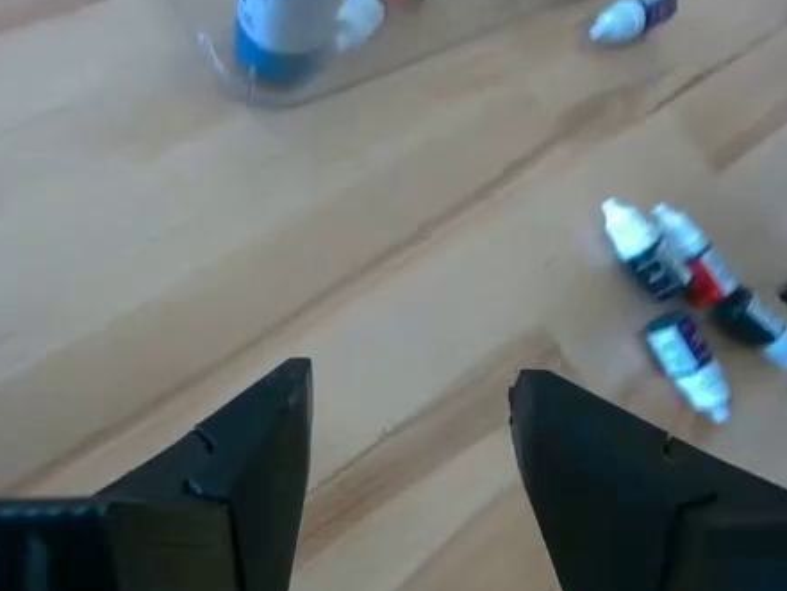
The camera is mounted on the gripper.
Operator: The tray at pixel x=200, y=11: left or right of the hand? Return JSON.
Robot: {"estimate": "left"}
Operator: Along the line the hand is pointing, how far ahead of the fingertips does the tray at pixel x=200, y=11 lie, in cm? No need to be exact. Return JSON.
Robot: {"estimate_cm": 19}
